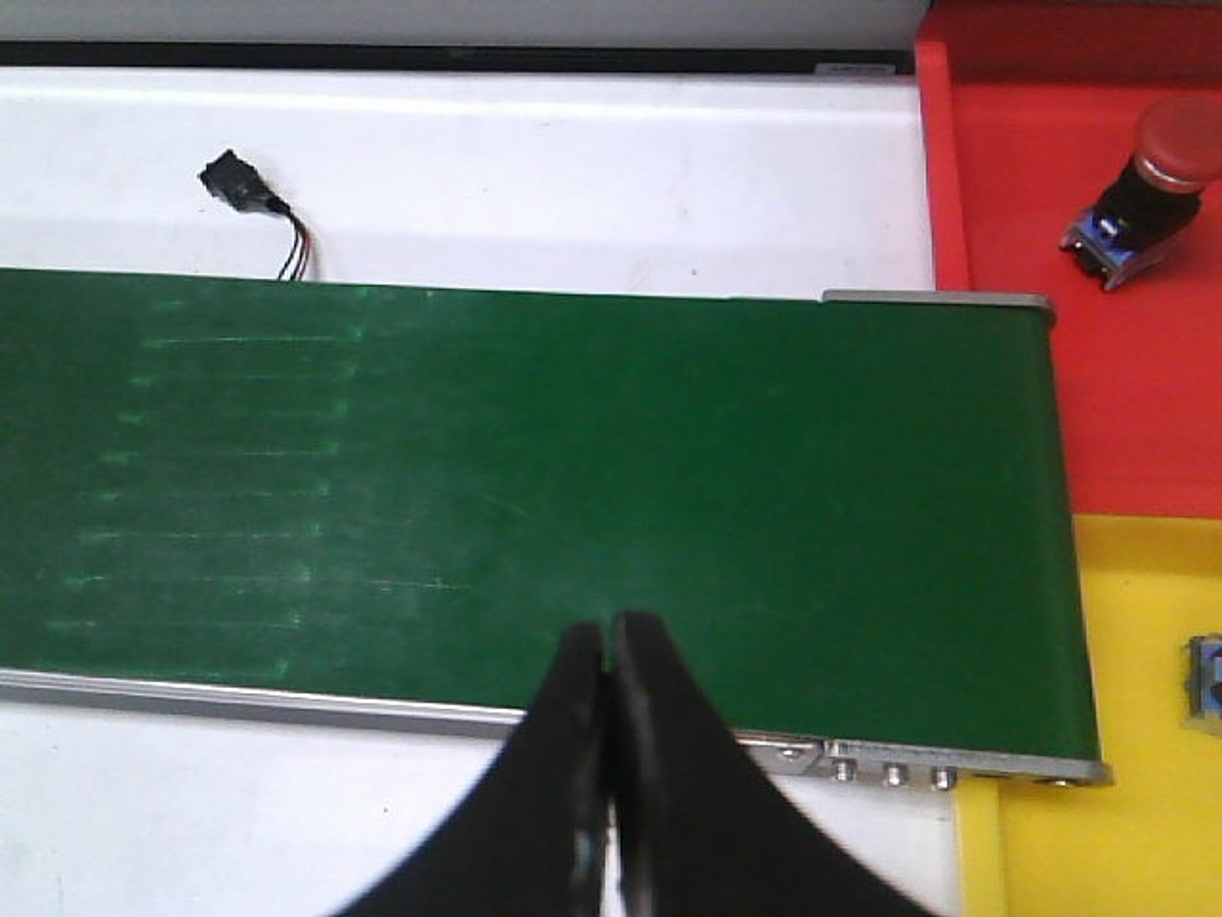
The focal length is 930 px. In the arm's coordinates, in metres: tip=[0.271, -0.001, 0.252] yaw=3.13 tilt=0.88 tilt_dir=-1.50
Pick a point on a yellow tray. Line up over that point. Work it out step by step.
Yellow tray: pixel (1137, 831)
Where the gripper would land: (688, 842)
Offset right in the picture ≈ 0.144 m
Offset up in the picture ≈ 0.005 m
Picture right, in the arm's axes = (cos(yaw), sin(yaw)) = (cos(3.13), sin(3.13)) = (-1.000, 0.012)
Picture up, in the arm's axes = (-sin(yaw), cos(yaw)) = (-0.012, -1.000)
Move = offset right × picture right + offset up × picture up = 0.144 × (-1.000, 0.012) + 0.005 × (-0.012, -1.000) = (-0.144, -0.003) m
Target = tip + move = (0.271, -0.001) + (-0.144, -0.003) = (0.127, -0.004) m
Distance to move = √((-0.144)² + (-0.003)²) = 0.144 m
Already lined up (within 0.02 m)? 0.144 ≥ 0.02, so no
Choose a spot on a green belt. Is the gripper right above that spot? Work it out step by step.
Green belt: pixel (535, 495)
Where the gripper would land: (688, 842)
Offset right in the picture ≈ -0.043 m
Offset up in the picture ≈ 0.106 m
Picture right, in the arm's axes = (cos(yaw), sin(yaw)) = (cos(3.13), sin(3.13)) = (-1.000, 0.012)
Picture up, in the arm's axes = (-sin(yaw), cos(yaw)) = (-0.012, -1.000)
Move = offset right × picture right + offset up × picture up = -0.043 × (-1.000, 0.012) + 0.106 × (-0.012, -1.000) = (0.042, -0.107) m
Target = tip + move = (0.271, -0.001) + (0.042, -0.107) = (0.313, -0.108) m
Distance to move = √(0.042² + (-0.107)²) = 0.115 m
Lined up (within 0.02 m)? 0.115 ≥ 0.02, so no
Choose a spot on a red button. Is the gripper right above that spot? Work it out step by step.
Red button: pixel (1146, 182)
Where the gripper would land: (688, 842)
Offset right in the picture ≈ 0.185 m
Offset up in the picture ≈ 0.219 m
Picture right, in the arm's axes = (cos(yaw), sin(yaw)) = (cos(3.13), sin(3.13)) = (-1.000, 0.012)
Picture up, in the arm's axes = (-sin(yaw), cos(yaw)) = (-0.012, -1.000)
Move = offset right × picture right + offset up × picture up = 0.185 × (-1.000, 0.012) + 0.219 × (-0.012, -1.000) = (-0.188, -0.217) m
Target = tip + move = (0.271, -0.001) + (-0.188, -0.217) = (0.083, -0.218) m
Distance to move = √((-0.188)² + (-0.217)²) = 0.287 m
Lined up (within 0.02 m)? 0.287 ≥ 0.02, so no
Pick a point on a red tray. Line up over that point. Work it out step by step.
Red tray: pixel (1012, 279)
Where the gripper would land: (688, 842)
Offset right in the picture ≈ 0.151 m
Offset up in the picture ≈ 0.223 m
Picture right, in the arm's axes = (cos(yaw), sin(yaw)) = (cos(3.13), sin(3.13)) = (-1.000, 0.012)
Picture up, in the arm's axes = (-sin(yaw), cos(yaw)) = (-0.012, -1.000)
Move = offset right × picture right + offset up × picture up = 0.151 × (-1.000, 0.012) + 0.223 × (-0.012, -1.000) = (-0.154, -0.221) m
Target = tip + move = (0.271, -0.001) + (-0.154, -0.221) = (0.117, -0.222) m
Distance to move = √((-0.154)² + (-0.221)²) = 0.269 m
Already lined up (within 0.02 m)? 0.269 ≥ 0.02, so no
